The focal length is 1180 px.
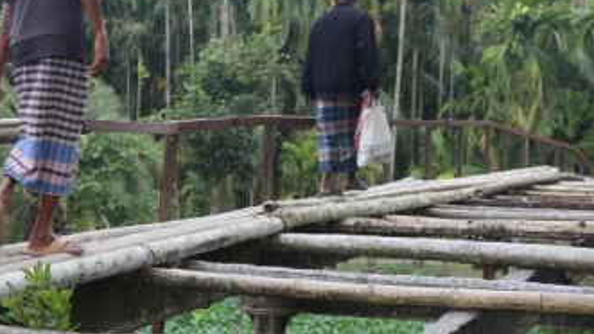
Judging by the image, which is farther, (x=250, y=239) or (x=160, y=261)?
(x=250, y=239)

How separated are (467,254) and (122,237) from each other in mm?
1075

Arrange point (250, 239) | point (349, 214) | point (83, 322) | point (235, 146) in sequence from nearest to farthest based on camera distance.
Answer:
1. point (83, 322)
2. point (250, 239)
3. point (349, 214)
4. point (235, 146)

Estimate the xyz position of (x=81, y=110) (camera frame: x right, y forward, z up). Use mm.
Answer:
(-634, 3431, 167)

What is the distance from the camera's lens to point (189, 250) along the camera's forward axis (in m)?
3.50

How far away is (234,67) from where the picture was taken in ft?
73.5

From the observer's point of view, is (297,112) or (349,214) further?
(297,112)

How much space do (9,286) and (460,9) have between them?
2390cm

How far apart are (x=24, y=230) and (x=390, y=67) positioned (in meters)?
13.7

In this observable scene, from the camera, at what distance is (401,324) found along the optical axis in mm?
15377

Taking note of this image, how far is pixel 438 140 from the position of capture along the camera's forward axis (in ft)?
78.9

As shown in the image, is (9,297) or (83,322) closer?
(9,297)

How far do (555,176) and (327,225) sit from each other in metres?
4.32

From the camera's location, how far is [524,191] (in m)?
7.06

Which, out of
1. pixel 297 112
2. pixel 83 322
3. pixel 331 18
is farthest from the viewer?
pixel 297 112

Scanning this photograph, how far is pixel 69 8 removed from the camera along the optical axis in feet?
10.9

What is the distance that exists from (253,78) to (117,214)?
621 cm

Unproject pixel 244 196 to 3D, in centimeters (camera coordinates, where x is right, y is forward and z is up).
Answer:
(-98, 2213, -56)

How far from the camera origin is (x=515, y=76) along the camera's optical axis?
23571mm

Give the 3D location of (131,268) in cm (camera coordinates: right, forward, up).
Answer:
(-45, 315, -27)

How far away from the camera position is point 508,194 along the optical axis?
671 cm

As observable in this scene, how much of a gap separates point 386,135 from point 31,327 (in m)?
3.24

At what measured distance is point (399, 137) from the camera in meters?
26.2
